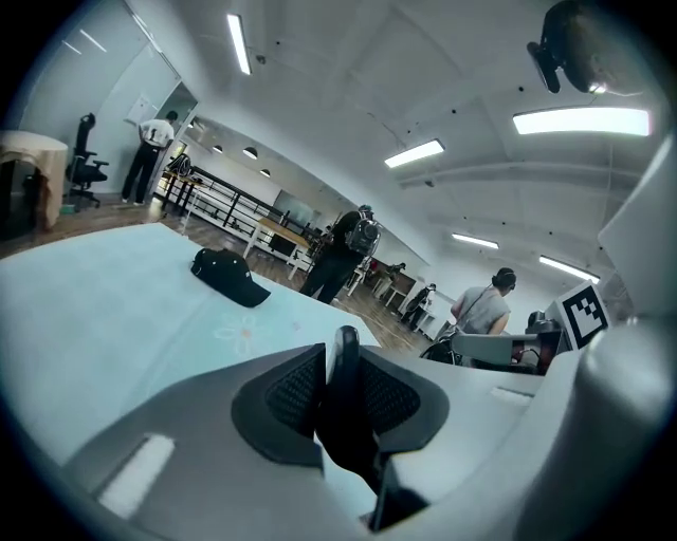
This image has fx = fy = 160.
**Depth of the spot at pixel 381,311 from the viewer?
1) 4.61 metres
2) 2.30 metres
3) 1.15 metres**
1) 4.61 metres

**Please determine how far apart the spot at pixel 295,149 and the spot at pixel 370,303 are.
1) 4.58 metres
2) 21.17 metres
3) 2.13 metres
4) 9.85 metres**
1) 4.58 metres

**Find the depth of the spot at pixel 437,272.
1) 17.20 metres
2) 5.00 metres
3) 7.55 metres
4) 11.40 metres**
2) 5.00 metres

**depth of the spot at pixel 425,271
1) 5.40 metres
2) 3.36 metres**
1) 5.40 metres

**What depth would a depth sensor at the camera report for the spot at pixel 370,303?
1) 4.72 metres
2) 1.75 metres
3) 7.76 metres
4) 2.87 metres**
1) 4.72 metres

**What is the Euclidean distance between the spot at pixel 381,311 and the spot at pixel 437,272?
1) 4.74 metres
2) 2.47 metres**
2) 2.47 metres

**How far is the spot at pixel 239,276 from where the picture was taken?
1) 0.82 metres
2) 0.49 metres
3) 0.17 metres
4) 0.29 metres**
2) 0.49 metres

